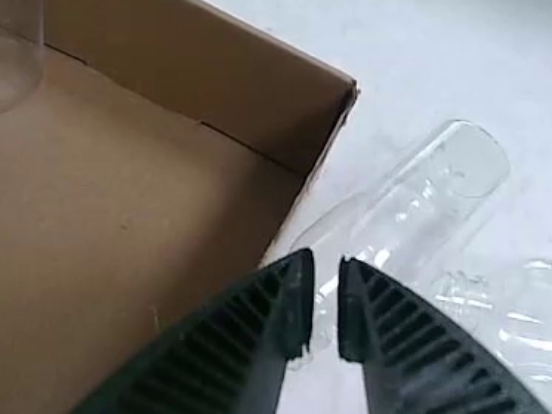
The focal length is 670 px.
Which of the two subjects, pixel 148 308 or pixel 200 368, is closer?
pixel 200 368

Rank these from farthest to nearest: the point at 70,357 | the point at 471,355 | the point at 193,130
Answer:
the point at 193,130 → the point at 70,357 → the point at 471,355

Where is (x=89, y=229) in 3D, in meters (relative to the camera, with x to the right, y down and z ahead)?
(-0.059, 0.007, 0.223)

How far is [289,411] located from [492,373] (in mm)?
116

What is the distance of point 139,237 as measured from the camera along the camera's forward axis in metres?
0.225

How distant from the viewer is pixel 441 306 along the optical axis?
0.235 metres

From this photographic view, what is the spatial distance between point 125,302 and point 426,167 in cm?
13.4

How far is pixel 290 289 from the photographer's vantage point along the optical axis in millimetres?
129

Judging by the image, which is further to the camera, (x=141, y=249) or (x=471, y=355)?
(x=141, y=249)

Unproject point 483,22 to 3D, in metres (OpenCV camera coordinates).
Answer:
(0.113, -0.101, 0.351)

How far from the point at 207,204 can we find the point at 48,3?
0.306 feet

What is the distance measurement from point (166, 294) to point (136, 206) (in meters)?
0.035

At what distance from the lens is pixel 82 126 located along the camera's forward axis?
247 mm

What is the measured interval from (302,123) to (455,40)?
14.3 centimetres

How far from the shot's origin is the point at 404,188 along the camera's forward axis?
0.871 feet

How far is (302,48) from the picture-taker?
0.998 ft

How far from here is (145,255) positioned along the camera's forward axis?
0.729ft

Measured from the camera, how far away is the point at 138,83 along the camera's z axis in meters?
0.257

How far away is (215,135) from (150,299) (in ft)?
0.238

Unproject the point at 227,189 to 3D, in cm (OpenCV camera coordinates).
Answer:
(-1.7, -0.6, 24.3)

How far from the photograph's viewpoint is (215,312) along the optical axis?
11.9 centimetres

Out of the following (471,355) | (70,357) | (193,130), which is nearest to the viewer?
(471,355)

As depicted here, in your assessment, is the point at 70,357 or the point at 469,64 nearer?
the point at 70,357
